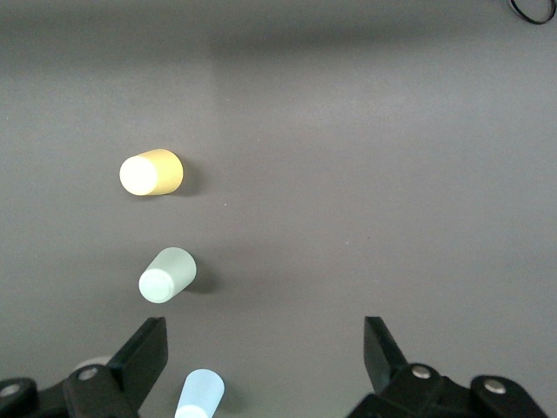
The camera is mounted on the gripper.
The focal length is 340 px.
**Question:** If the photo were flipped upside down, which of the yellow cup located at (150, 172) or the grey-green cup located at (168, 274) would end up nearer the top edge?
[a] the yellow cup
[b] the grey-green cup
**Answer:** b

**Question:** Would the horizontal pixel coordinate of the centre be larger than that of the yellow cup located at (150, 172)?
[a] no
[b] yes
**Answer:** b

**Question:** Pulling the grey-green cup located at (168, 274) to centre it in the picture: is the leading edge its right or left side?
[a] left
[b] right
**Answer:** b

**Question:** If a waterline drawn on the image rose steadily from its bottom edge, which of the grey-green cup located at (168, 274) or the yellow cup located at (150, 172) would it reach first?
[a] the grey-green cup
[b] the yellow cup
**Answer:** a

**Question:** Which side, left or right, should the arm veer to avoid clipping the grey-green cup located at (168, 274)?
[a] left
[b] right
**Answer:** b

